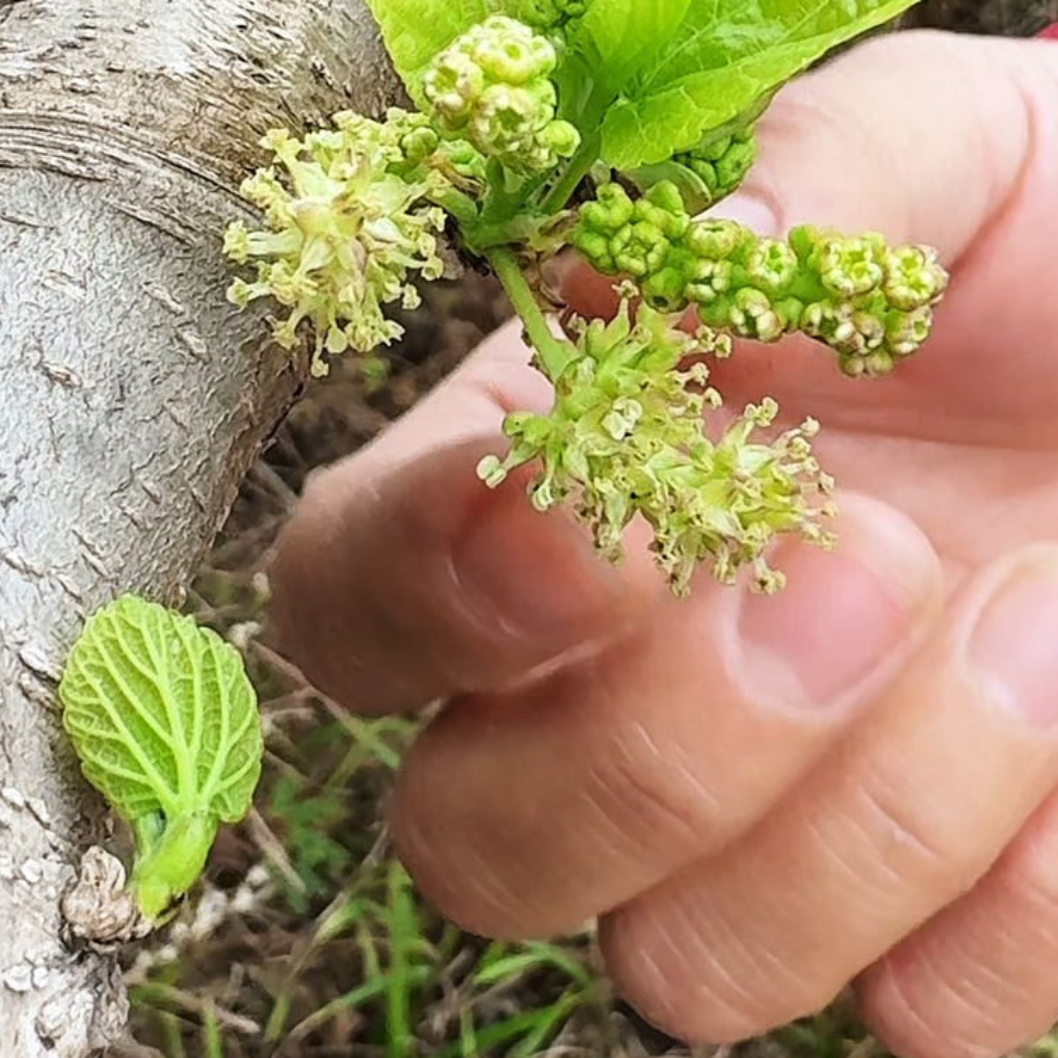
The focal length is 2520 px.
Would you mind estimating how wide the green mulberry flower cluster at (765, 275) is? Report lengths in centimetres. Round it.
Around 1 centimetre
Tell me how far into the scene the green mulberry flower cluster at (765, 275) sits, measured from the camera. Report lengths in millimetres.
Around 216 millimetres
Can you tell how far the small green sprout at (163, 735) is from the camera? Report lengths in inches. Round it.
Around 8 inches
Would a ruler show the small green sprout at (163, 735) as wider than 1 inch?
No
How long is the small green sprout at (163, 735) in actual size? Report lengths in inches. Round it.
Around 1 inch
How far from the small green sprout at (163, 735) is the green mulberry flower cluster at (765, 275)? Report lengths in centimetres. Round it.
Around 6 centimetres
